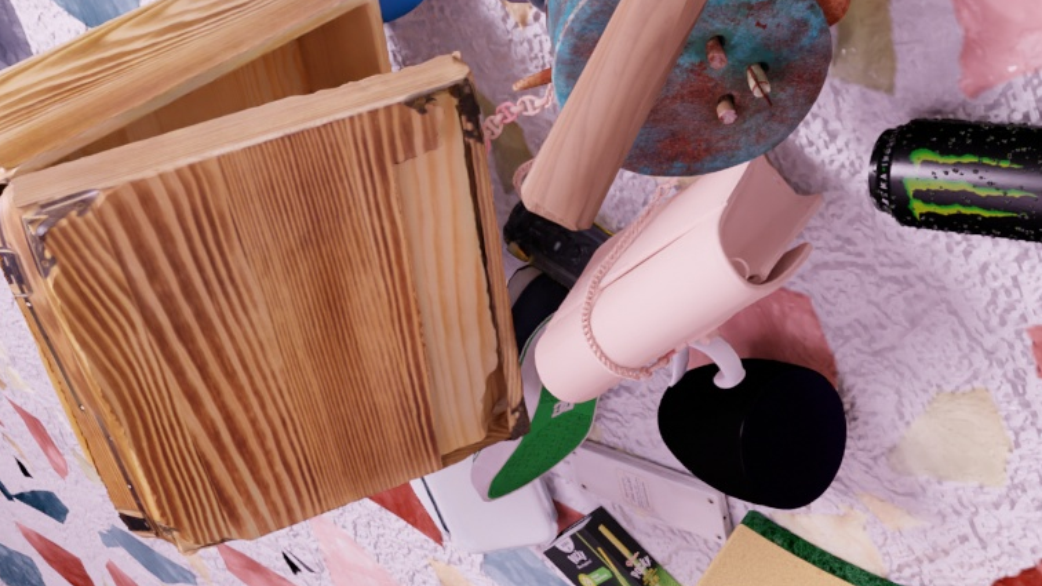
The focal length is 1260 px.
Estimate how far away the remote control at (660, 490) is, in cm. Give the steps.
Opposite edges: (567, 460), (732, 522)
Real size parallel to the image plane ≈ 12.9 cm
Size in the image = √((732 - 567)² + (522 - 460)²) = 176 px
Distance = focal length · real size / size in the image = 1260 · 12.9 / 176 = 92.4 cm
